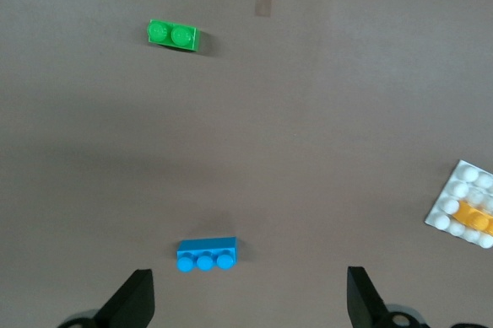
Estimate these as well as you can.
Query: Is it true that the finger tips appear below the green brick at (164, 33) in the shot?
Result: Yes.
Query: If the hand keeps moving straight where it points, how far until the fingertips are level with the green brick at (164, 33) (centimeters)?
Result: About 29.1 cm.
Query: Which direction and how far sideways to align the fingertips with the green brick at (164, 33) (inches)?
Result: 5.4 in to the left, approximately.
